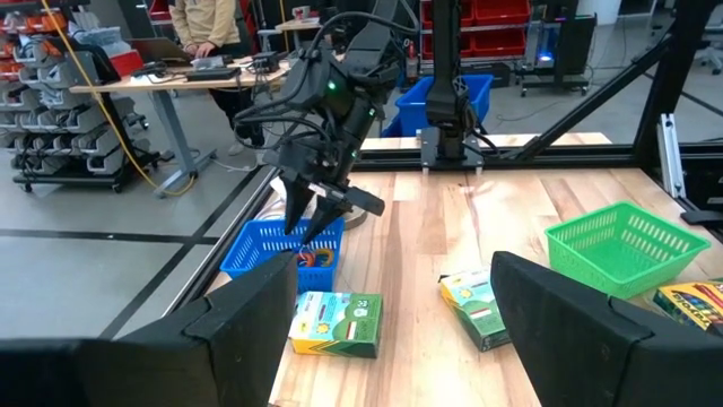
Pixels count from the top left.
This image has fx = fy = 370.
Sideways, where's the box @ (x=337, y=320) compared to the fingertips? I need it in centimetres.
Looks like 4.3 centimetres to the left.
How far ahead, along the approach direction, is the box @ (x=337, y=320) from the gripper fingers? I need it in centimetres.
25.5 centimetres from the fingertips.
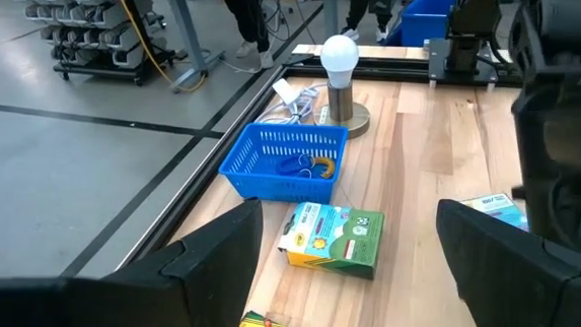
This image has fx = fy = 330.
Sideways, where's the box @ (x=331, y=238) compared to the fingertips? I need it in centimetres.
Looks like 0.2 centimetres to the left.
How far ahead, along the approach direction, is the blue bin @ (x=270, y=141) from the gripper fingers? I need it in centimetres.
38.5 centimetres from the fingertips.
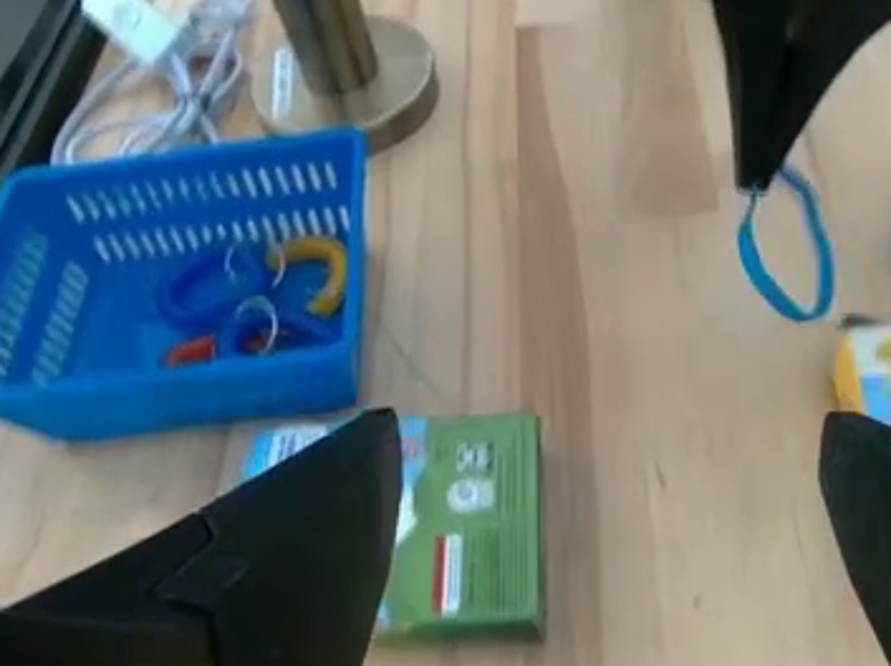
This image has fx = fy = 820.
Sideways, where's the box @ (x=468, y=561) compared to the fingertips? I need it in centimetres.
Looks like 3.5 centimetres to the left.
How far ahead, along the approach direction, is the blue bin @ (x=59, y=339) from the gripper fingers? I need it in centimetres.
22.2 centimetres from the fingertips.
